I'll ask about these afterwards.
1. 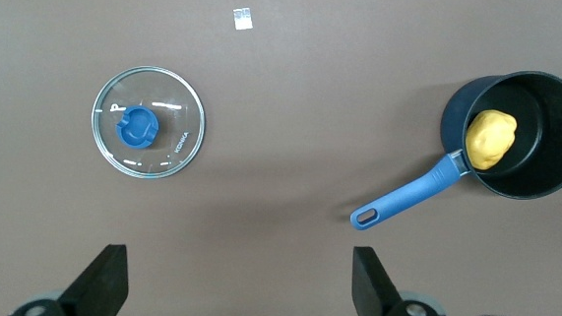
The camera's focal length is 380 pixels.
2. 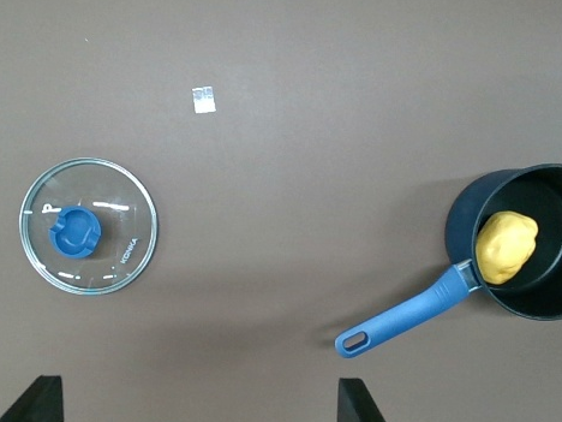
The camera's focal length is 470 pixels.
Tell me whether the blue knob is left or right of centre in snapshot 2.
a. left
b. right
a. left
